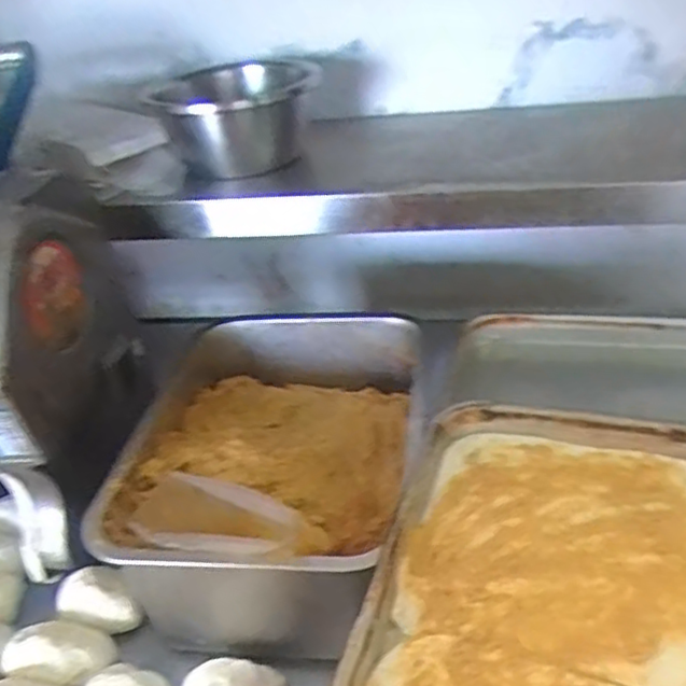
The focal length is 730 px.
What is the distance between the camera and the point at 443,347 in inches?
28.76

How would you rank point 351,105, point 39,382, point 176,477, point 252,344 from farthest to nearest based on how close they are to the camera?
point 351,105 → point 252,344 → point 39,382 → point 176,477

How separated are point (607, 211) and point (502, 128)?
0.224 metres

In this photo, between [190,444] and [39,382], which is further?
[190,444]

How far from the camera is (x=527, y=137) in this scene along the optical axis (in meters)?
0.856

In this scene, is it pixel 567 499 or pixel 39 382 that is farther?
pixel 39 382

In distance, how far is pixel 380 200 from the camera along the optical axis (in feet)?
2.335

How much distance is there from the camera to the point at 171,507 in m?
0.496

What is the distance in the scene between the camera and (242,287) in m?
1.105

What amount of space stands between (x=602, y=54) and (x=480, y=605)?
73.3 cm

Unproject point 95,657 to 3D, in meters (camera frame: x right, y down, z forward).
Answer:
(-0.208, 0.264, 0.614)

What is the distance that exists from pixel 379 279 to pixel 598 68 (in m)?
0.403

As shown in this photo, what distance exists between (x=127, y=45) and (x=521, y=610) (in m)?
0.744

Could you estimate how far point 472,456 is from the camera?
55.1 centimetres

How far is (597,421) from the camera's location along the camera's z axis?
1.811ft

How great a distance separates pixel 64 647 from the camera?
0.612 metres

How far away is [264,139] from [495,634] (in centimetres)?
59.4

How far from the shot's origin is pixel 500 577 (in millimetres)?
452

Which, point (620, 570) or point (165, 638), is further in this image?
point (165, 638)

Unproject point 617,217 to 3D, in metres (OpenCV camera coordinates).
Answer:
(0.272, -0.125, 0.717)

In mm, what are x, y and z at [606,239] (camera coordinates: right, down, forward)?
(376, -147, 1032)

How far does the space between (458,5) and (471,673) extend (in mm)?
1080

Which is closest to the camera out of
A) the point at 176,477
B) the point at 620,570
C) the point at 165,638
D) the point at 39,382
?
the point at 620,570
